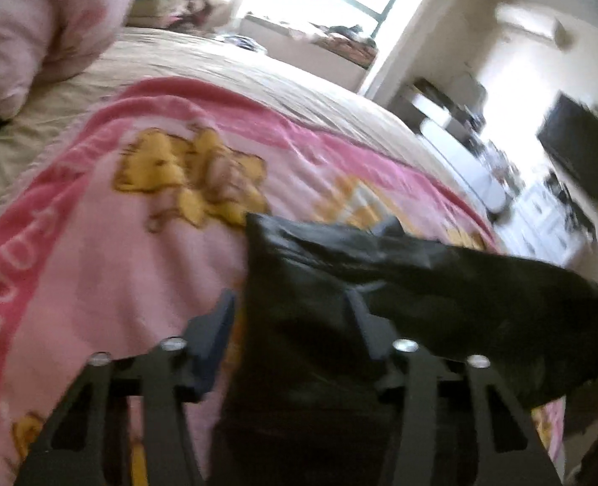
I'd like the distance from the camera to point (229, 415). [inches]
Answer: about 5.5 inches
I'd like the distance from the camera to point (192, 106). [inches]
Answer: about 14.8 inches
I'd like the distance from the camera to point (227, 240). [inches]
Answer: about 9.7 inches
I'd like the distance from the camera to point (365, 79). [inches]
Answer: about 89.2 inches
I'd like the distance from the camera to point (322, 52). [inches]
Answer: about 81.6 inches
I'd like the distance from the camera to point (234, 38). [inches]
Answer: about 65.3 inches
